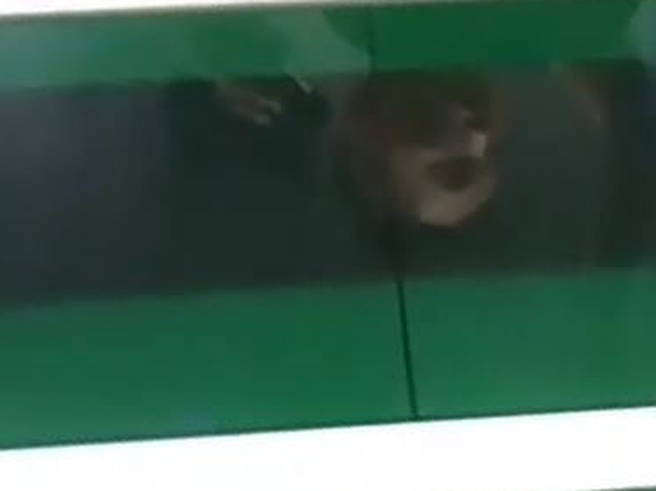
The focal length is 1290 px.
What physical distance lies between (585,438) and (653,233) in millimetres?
624

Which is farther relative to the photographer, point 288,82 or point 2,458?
point 288,82

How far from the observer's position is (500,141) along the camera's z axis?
1.299m

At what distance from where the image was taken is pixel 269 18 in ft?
3.312

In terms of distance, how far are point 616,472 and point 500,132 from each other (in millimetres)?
840

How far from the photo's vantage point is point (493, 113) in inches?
51.00

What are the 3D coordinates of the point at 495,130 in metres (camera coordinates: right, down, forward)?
(0.171, -0.116, 1.302)

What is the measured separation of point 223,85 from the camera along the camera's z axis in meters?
1.054

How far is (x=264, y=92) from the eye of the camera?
41.74 inches

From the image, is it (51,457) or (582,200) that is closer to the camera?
(51,457)

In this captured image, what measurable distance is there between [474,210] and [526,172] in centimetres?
11.6

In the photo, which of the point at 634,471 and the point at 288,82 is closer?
the point at 634,471

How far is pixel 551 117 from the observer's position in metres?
1.151

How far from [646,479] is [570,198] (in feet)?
2.315

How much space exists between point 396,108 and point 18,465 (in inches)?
34.51

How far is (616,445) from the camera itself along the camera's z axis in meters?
0.493

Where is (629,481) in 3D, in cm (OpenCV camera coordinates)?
(11.2, 8.8, 48.1)

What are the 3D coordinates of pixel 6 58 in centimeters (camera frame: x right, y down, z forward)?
(-21.5, -12.6, 87.6)

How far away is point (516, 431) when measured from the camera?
0.505m

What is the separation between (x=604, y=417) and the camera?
50.7cm

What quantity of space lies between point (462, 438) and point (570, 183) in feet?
2.267
